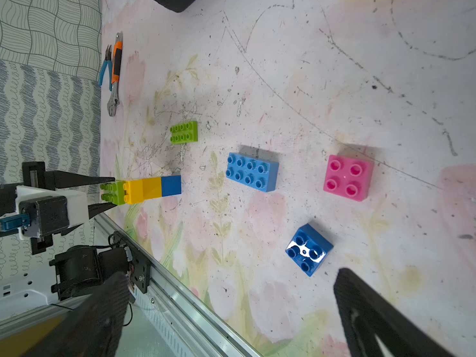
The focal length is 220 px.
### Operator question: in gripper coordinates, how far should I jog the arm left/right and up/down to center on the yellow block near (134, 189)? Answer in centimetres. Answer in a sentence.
The sideways and vertical offset from the gripper's axis to the yellow block near (134, 189) is 14.0 centimetres to the left and 8.7 centimetres down.

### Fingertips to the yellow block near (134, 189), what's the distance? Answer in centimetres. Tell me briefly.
My estimate: 25.8 centimetres.

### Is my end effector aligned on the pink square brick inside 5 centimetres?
No

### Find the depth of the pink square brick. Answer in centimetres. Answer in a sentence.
The camera is 18.3 centimetres from the pink square brick.

